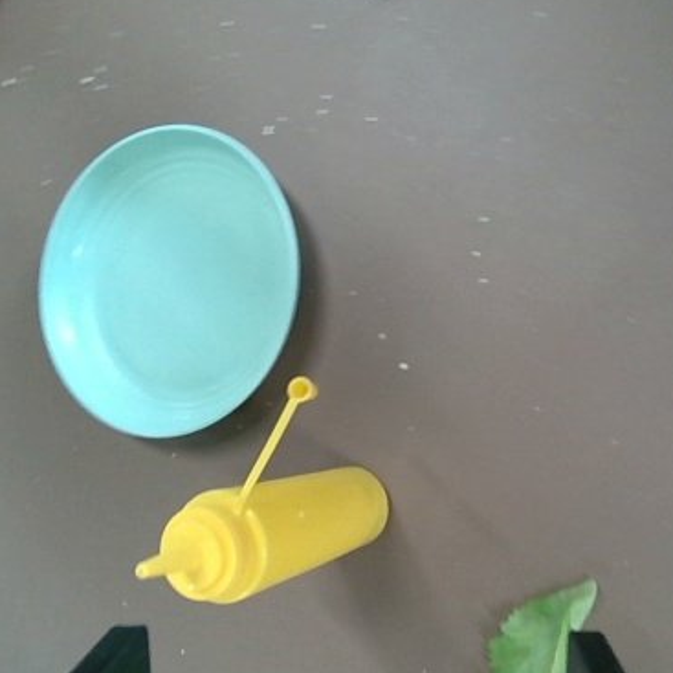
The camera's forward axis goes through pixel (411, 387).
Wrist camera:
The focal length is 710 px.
camera frame (x right, y down, z forward): where is the yellow plastic squeeze bottle relative to the fingertip point, in mm? -> (-56, 2, 124)
